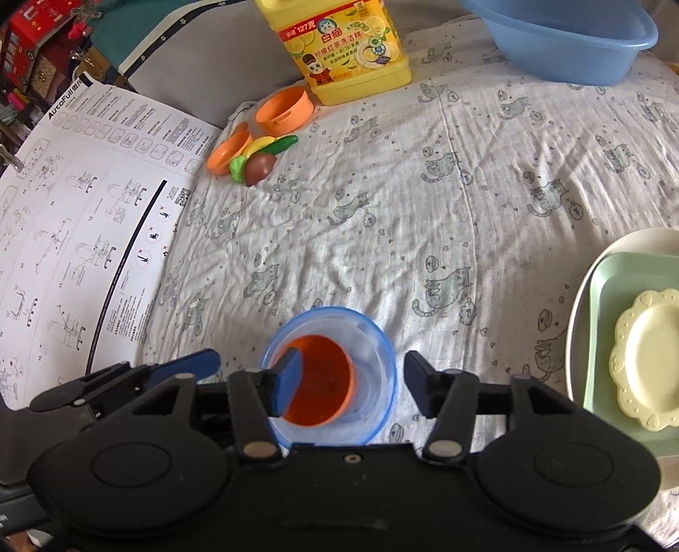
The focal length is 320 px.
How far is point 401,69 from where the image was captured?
14.03 inches

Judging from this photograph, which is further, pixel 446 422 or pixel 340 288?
pixel 340 288

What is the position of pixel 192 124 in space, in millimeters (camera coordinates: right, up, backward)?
(-382, 375, -620)

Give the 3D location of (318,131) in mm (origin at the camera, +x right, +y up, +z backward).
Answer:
(-45, 206, -403)

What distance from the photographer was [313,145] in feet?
1.295

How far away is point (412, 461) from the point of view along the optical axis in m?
0.053

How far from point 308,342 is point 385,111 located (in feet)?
1.017

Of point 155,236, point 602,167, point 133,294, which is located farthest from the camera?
point 155,236

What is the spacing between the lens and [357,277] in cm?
27.5

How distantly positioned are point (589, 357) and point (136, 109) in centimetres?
89.2

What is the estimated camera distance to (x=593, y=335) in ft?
0.521

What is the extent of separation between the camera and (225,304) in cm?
33.5

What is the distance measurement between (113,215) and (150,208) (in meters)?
0.079

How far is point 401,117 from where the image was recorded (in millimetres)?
347

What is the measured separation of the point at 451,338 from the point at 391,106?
0.303 m

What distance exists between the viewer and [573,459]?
0.044 m

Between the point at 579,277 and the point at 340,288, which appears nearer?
the point at 579,277

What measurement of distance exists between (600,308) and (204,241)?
46.1 centimetres

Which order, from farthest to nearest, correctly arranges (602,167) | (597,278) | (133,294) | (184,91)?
(184,91), (133,294), (602,167), (597,278)

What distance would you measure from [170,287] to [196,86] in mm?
481

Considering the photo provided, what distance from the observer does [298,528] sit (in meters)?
0.037

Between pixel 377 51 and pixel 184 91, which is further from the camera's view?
pixel 184 91

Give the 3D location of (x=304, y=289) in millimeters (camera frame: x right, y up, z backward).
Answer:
(-44, -8, -293)
